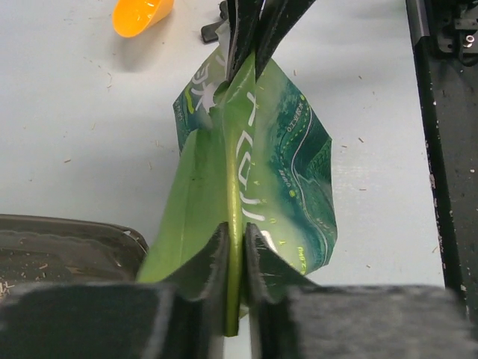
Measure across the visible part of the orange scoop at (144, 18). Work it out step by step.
Actual size ≈ 6.1 cm
Endpoints: (113, 18), (163, 18)
Size in pixels = 163 - 113 = 50 px
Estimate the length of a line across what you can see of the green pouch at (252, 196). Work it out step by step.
Actual size ≈ 12.9 cm
Endpoints: (180, 152), (333, 246)
Size in pixels = √((333 - 180)² + (246 - 152)²) = 180 px
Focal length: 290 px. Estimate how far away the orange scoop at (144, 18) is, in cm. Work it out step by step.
Distance from the camera = focal length × actual size / size in pixels = 290 × 6.1 / 50 = 35.4 cm
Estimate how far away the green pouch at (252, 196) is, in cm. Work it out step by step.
Distance from the camera = focal length × actual size / size in pixels = 290 × 12.9 / 180 = 20.8 cm
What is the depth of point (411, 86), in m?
0.37
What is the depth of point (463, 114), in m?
0.35
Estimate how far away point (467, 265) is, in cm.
30.6
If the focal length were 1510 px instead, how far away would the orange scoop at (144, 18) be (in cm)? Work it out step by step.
Distance from the camera = focal length × actual size / size in pixels = 1510 × 6.1 / 50 = 184.2 cm
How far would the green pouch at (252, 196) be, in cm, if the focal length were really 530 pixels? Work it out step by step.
Distance from the camera = focal length × actual size / size in pixels = 530 × 12.9 / 180 = 38.0 cm
